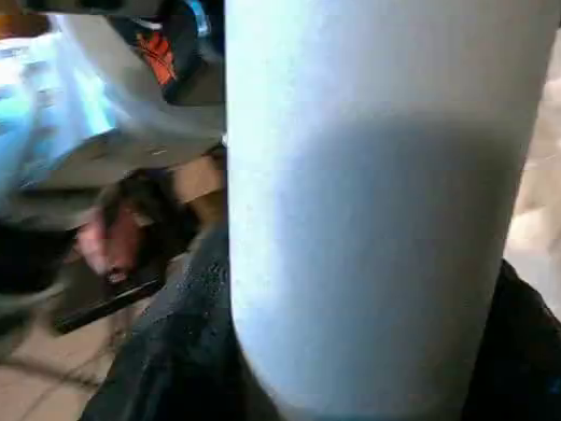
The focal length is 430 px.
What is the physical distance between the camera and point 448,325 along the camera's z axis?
62mm

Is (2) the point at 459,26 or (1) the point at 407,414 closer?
(2) the point at 459,26

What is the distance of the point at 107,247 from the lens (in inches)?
44.70

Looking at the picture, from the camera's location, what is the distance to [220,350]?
68mm

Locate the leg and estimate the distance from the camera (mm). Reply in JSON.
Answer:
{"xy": [392, 194], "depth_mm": 52}

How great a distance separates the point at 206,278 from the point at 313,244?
0.03m

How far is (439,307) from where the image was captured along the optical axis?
0.06 m

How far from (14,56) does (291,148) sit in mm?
166

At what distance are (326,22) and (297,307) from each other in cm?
3.8

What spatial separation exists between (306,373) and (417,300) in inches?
0.80

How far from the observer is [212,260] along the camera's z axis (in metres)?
0.08

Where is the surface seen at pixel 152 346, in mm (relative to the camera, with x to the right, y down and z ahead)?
(-19, 21, 66)

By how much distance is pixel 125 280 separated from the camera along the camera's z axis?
1.16 metres

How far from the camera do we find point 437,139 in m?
0.05

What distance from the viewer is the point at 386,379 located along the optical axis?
0.06 metres

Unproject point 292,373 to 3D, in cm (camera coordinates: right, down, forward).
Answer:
(0.2, 2.5, 6.6)
